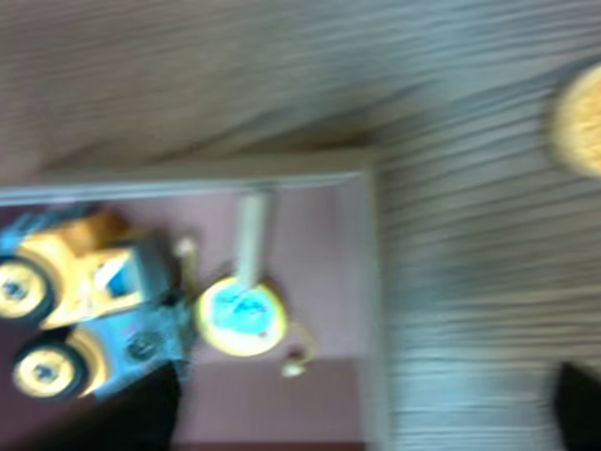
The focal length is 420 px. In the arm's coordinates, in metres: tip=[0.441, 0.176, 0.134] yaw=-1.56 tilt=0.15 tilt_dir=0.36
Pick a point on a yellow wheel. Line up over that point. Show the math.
Yellow wheel: pixel (16, 286)
Going straight down, the gripper lands at: (375, 222)
Gap right in the picture: about -0.158 m
Gap up in the picture: about -0.016 m
Picture right, in the arm's axes = (cos(yaw), sin(yaw)) = (cos(-1.56), sin(-1.56)) = (0.011, -1.000)
Picture up, in the arm's axes = (-sin(yaw), cos(yaw)) = (1.000, 0.011)
Move = gap right * picture right + gap up * picture up = -0.158 * (0.011, -1.000) + (-0.016) * (1.000, 0.011) = (-0.018, 0.158) m
Target = tip + move = (0.441, 0.176) + (-0.018, 0.158) = (0.423, 0.334) m
Length of the move = sqrt((-0.018)^2 + 0.158^2) = 0.159 m
Lined up to begin with (within 0.02 m)? 0.159 >= 0.02, so no
